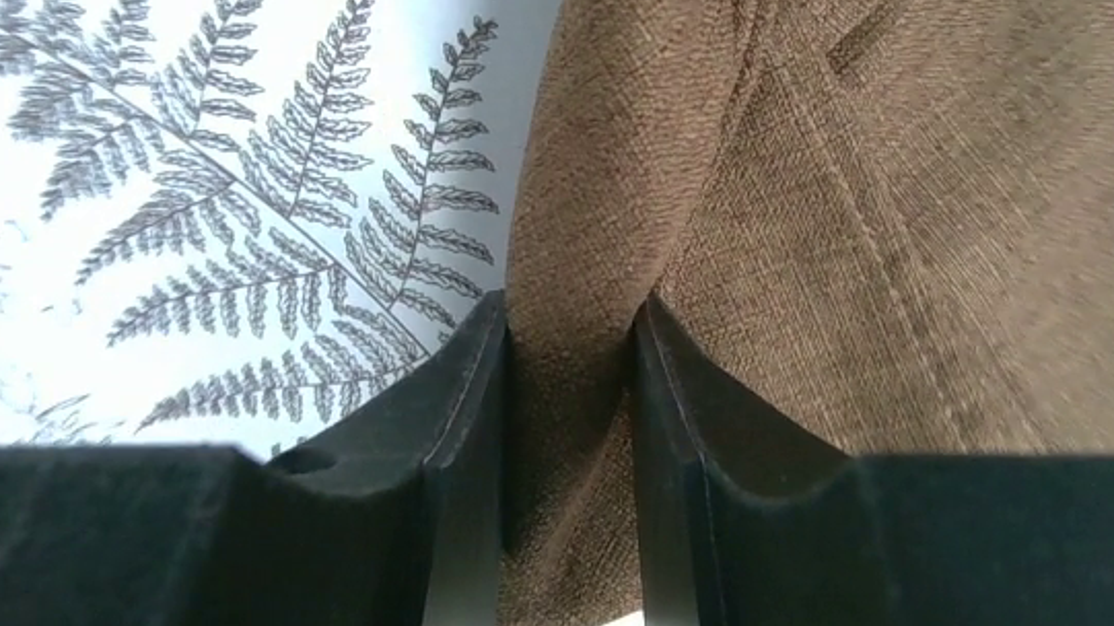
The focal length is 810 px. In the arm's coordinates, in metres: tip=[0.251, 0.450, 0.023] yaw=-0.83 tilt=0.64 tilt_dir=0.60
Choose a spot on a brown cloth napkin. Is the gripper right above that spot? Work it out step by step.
Brown cloth napkin: pixel (913, 147)
Where the gripper would land: (574, 311)
Gap right in the picture ≈ 0.062 m
Gap up in the picture ≈ 0.030 m
Picture right, in the arm's axes = (cos(yaw), sin(yaw)) = (cos(-0.83), sin(-0.83)) = (0.675, -0.738)
Picture up, in the arm's axes = (-sin(yaw), cos(yaw)) = (0.738, 0.675)
Move = gap right × picture right + gap up × picture up = 0.062 × (0.675, -0.738) + 0.030 × (0.738, 0.675) = (0.064, -0.026) m
New position = tip + move = (0.251, 0.450) + (0.064, -0.026) = (0.315, 0.424) m
Length of the move = √(0.064² + (-0.026)²) = 0.069 m
Lined up (within 0.02 m)? 0.069 ≥ 0.02, so no
